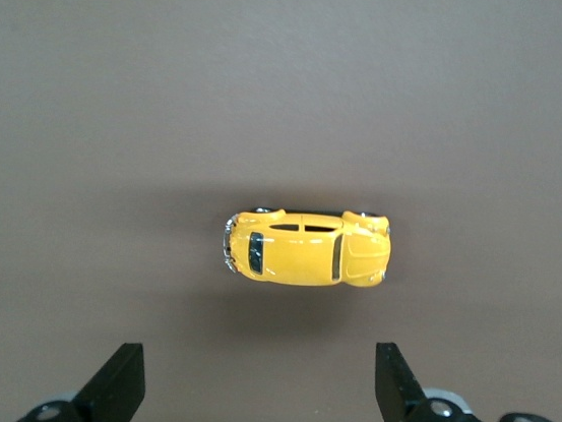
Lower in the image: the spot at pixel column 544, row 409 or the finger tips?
The spot at pixel column 544, row 409.
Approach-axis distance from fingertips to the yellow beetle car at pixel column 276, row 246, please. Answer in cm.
Around 7.8 centimeters.
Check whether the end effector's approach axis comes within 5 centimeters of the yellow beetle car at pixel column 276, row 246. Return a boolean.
True
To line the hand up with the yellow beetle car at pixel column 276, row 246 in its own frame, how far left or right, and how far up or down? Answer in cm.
Right 0.5 centimeters and up 2.8 centimeters.
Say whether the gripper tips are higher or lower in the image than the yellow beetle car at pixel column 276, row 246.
Lower.
